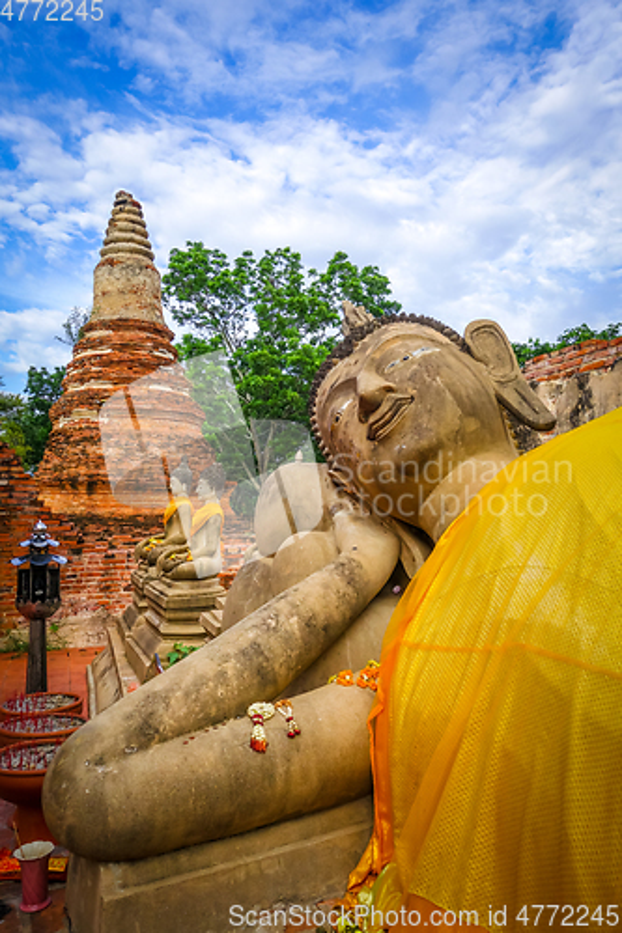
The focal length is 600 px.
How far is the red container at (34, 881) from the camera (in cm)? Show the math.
Endpoints: (34, 841), (34, 912)
Physical span ≈ 23.2 cm
Span in pixels = 912 − 841 = 71 px
Depth = focal length × physical span / span in pixels = 600 × 23.2 / 71 = 196.1 cm
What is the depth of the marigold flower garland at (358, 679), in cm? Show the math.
Endpoints: (328, 679), (377, 687)
Physical span ≈ 16.2 cm
Span in pixels = √((377 − 328)² + (687 − 679)²) = 50 px
Depth = focal length × physical span / span in pixels = 600 × 16.2 / 50 = 194.4 cm
